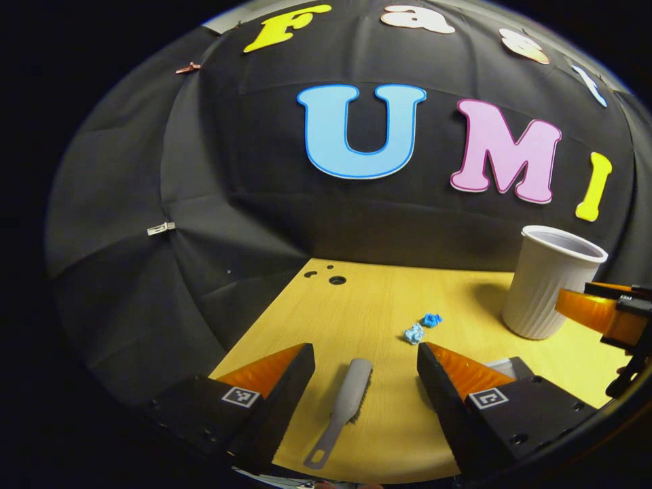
Input: The spot at (x=411, y=239) and the small broom at (x=343, y=409): which is further from the camera?
Output: The spot at (x=411, y=239).
Input: Say which is nearer to the lens: the spot at (x=295, y=206) or the desktop at (x=368, y=299).
Output: The desktop at (x=368, y=299).
Input: So how far away from us is the spot at (x=303, y=177) in this picture in inches?
Output: 24.2 inches.
Input: How far does the desktop at (x=368, y=299) sit from the small broom at (x=343, y=409) in inches?
Output: 14.9 inches.
Input: Which has the lower depth value, the spot at (x=524, y=191) or the spot at (x=478, y=265)?
Output: The spot at (x=524, y=191).
Input: More than 30 inches between the camera and the spot at (x=477, y=294)?
Output: No.
Input: What's the z-distance of the spot at (x=471, y=218) from the camera in inches?
Output: 21.0 inches.
